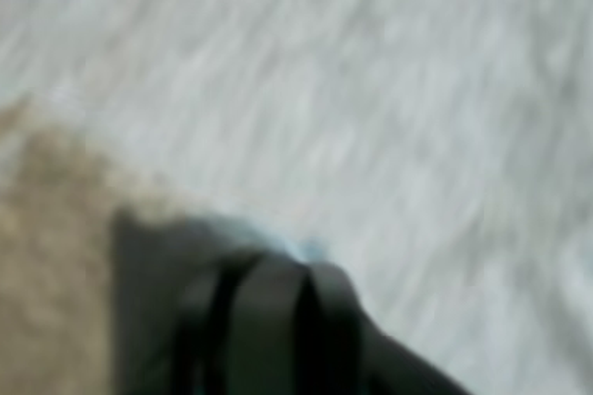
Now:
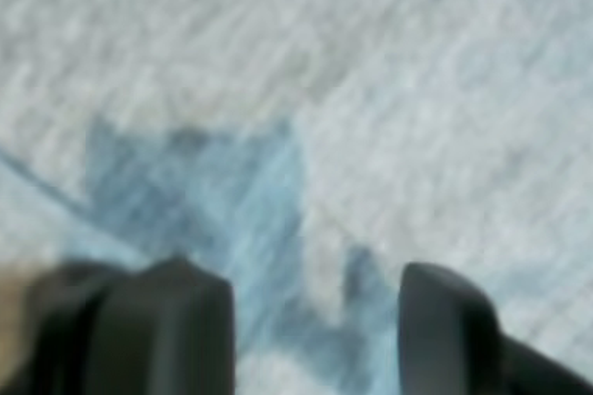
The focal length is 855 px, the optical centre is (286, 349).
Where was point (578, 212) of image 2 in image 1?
out of view
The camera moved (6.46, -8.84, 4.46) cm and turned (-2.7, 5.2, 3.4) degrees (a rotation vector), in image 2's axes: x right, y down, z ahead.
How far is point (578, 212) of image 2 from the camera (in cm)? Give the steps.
In image 1: out of view, so can't triangulate
Depth ≈ 19.0 cm
